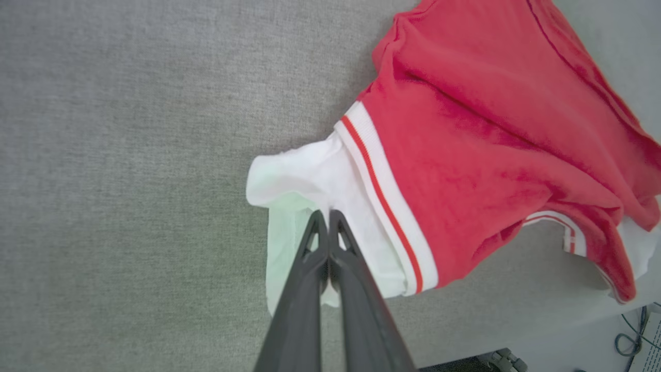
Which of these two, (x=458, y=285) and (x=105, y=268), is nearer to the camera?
(x=105, y=268)

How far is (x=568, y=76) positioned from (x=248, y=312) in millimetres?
339

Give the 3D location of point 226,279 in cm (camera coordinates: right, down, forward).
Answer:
(-5.7, 5.6, 13.7)

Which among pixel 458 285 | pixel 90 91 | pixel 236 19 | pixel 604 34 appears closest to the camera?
pixel 90 91

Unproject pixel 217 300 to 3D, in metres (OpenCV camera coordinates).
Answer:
(-0.062, 0.067, 0.136)

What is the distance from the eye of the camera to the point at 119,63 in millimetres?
121

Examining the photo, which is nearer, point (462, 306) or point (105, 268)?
point (105, 268)

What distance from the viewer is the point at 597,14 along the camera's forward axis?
0.244 metres

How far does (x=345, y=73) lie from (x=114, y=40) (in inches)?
4.82

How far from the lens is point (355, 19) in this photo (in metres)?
0.158

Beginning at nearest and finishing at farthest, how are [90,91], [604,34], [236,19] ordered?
[90,91] → [236,19] → [604,34]

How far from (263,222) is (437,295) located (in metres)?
0.133

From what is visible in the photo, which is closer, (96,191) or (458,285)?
(96,191)

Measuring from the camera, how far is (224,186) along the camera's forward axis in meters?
0.135

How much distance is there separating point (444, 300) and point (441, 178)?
9.6cm

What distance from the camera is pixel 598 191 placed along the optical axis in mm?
186

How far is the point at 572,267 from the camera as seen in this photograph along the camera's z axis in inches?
8.63

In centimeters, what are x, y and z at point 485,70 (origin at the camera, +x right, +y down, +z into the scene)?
(10.5, -7.4, 16.9)

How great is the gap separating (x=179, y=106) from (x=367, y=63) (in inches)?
4.38

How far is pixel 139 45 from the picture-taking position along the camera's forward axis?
4.88 inches

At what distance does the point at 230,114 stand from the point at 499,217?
6.75 inches

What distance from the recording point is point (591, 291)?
23.0 cm

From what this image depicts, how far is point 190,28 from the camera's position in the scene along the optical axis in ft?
0.431
